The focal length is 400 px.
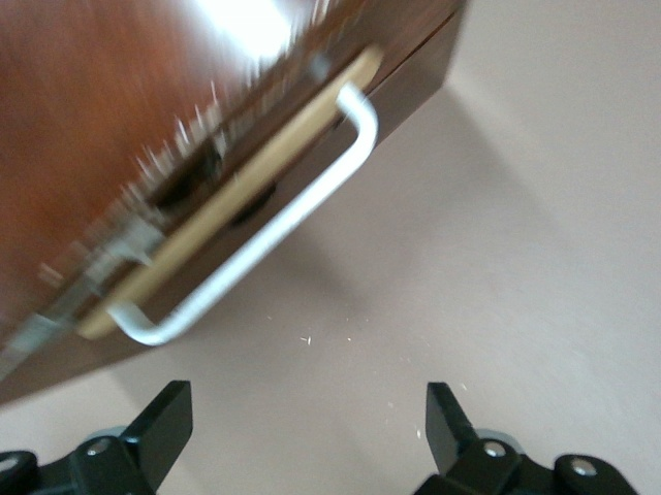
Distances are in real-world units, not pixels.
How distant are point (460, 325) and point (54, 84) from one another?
0.306m

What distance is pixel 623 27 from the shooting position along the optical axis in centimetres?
31.5

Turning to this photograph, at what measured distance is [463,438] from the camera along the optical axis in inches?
4.47

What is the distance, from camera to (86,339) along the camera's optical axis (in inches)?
8.52

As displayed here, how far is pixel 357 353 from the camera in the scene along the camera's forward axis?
0.347 metres

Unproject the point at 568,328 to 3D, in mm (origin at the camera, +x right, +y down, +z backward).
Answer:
(189, 62, -320)

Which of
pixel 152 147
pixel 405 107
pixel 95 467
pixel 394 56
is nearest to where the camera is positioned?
pixel 95 467

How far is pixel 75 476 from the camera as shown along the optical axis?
96 mm

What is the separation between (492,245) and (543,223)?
0.045 metres

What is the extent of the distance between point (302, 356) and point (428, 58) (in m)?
0.255

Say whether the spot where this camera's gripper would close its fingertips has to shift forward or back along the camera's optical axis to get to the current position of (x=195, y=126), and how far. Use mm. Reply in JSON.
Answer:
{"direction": "back", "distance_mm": 22}

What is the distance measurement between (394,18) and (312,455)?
1.103ft

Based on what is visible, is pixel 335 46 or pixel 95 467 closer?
pixel 95 467

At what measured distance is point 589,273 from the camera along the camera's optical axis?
318 mm

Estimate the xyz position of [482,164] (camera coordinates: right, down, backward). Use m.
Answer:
(0.125, -0.073, -0.333)

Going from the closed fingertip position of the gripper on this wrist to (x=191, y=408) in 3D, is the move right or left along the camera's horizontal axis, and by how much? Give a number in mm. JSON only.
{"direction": "left", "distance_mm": 45}

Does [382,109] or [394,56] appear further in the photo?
[382,109]

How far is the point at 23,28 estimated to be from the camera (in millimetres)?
154

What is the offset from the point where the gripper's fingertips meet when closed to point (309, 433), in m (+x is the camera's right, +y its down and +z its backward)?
(-0.011, 0.098, -0.188)

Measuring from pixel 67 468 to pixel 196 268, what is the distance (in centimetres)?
15.8

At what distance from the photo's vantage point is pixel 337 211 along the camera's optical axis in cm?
35.3

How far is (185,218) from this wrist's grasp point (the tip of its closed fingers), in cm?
10.0

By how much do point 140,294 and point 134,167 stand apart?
84 millimetres

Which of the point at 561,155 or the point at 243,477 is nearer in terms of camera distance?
the point at 561,155

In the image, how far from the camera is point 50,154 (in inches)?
5.94

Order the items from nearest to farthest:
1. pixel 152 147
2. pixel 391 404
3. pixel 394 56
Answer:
1. pixel 152 147
2. pixel 394 56
3. pixel 391 404

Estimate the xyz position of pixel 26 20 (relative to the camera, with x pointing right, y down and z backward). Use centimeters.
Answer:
(-11.8, -8.9, -15.4)
